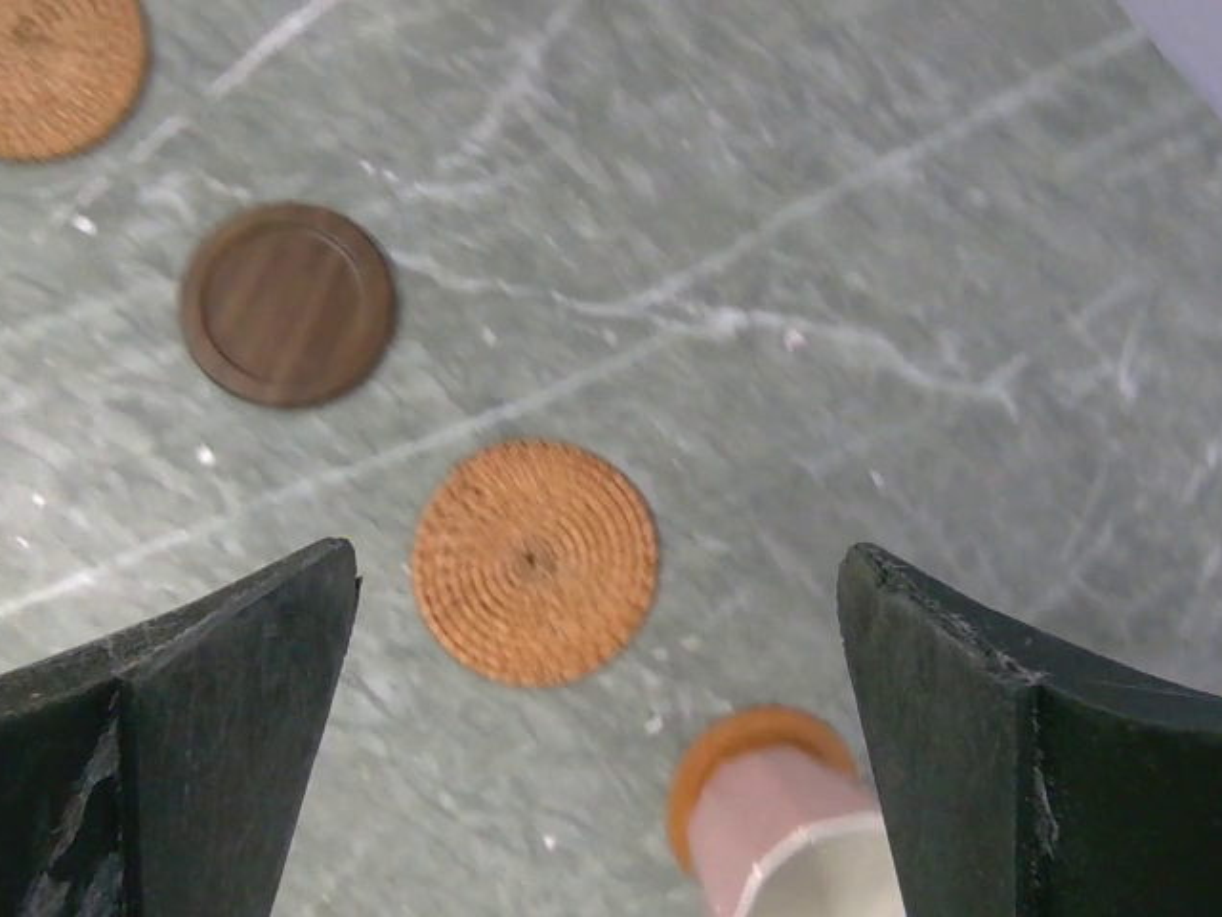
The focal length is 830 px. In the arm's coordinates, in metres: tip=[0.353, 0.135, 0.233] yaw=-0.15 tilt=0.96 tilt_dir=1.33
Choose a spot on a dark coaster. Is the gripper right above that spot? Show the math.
Dark coaster: at (289, 304)
Spot straight below the gripper: (556, 541)
Error right in the picture: about -0.116 m
Error up in the picture: about 0.102 m
Picture right, in the arm's axes = (cos(yaw), sin(yaw)) = (cos(-0.15), sin(-0.15)) = (0.989, -0.149)
Picture up, in the arm's axes = (-sin(yaw), cos(yaw)) = (0.149, 0.989)
Move = error right * picture right + error up * picture up = -0.116 * (0.989, -0.149) + 0.102 * (0.149, 0.989) = (-0.100, 0.118) m
Target = tip + move = (0.353, 0.135) + (-0.100, 0.118) = (0.253, 0.253) m
Length of the move = sqrt((-0.100)^2 + 0.118^2) = 0.155 m
Lined up (within 0.02 m)? 0.155 >= 0.02, so no
